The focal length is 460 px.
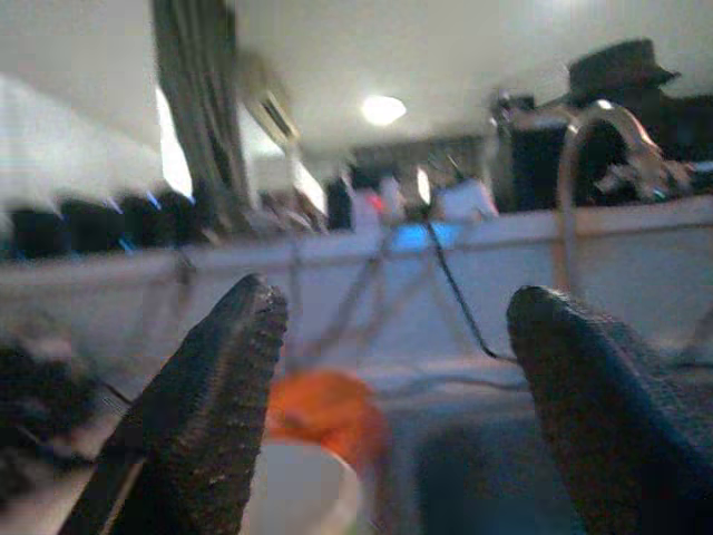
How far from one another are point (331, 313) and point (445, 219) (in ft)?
0.663

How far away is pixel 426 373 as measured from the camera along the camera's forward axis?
60.7 centimetres

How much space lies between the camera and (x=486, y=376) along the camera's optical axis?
0.593 m

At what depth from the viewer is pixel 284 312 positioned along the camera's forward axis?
0.102 m

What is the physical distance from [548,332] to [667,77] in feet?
2.756

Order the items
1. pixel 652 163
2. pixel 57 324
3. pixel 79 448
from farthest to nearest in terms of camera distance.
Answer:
pixel 57 324 > pixel 79 448 > pixel 652 163

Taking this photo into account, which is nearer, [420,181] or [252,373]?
[252,373]

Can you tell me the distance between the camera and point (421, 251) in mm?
614

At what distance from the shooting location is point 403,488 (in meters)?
0.381

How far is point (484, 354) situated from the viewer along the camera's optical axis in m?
0.603

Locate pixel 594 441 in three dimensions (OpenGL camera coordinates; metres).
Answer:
(0.035, -0.026, -0.067)

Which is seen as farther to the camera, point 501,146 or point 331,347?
point 501,146

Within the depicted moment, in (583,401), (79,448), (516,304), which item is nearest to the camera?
(583,401)

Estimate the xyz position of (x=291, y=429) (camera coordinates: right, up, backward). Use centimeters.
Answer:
(-6.6, -15.2, -42.5)

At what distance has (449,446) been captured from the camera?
492mm

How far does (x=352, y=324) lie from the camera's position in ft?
2.050

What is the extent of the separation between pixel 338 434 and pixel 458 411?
0.588 feet

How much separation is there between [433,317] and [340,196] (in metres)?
0.231

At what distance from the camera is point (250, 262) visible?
620mm

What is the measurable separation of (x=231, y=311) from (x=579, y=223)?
590 mm

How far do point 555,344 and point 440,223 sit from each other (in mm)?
525

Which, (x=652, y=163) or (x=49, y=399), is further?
(x=49, y=399)

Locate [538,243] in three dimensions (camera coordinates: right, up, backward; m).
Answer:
(0.240, 0.036, -0.601)
